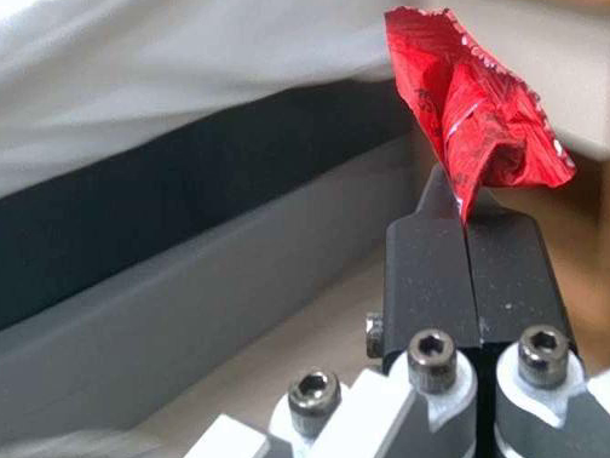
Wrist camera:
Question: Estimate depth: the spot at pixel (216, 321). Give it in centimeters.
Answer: That's 98.7 cm.

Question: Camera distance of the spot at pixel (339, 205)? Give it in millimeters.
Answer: Depth: 1089 mm.

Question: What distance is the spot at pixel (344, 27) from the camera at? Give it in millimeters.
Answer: The spot at pixel (344, 27) sits about 912 mm away.

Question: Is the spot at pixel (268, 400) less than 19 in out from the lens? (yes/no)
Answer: No.

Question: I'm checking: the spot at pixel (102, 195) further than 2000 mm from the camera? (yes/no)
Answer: No.

